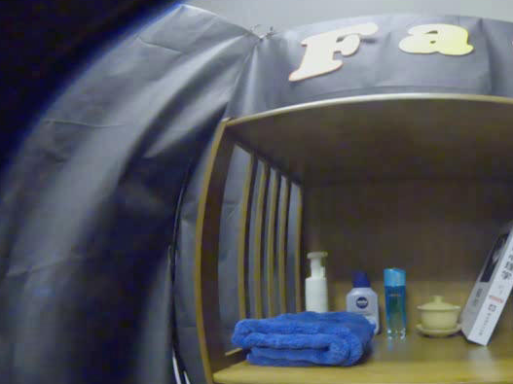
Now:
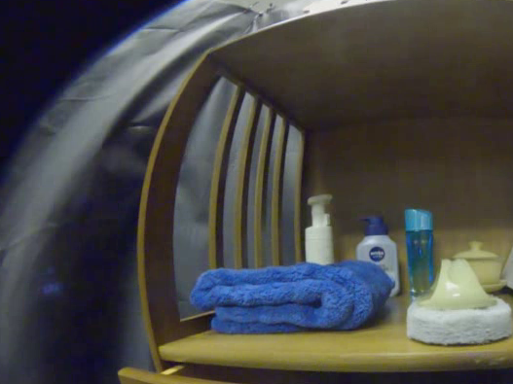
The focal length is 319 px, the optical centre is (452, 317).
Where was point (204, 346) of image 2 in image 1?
[246, 375]
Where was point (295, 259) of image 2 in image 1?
[296, 299]
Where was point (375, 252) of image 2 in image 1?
[360, 301]
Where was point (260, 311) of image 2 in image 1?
[286, 352]
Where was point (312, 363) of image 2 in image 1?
out of view
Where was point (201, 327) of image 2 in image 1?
[239, 358]
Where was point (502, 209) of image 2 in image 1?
[463, 262]
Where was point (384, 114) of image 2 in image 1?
[369, 177]
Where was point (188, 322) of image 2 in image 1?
[230, 355]
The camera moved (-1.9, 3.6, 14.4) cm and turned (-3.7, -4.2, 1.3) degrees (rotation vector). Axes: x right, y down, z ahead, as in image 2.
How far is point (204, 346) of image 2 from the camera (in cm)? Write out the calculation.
Match in image 1: (246, 375)
Lens distortion: too large to triangulate
Estimated depth ≈ 20.8 cm
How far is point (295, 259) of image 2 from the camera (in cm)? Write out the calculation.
Match in image 1: (296, 299)
Lens distortion: too large to triangulate
Estimated depth ≈ 47.3 cm
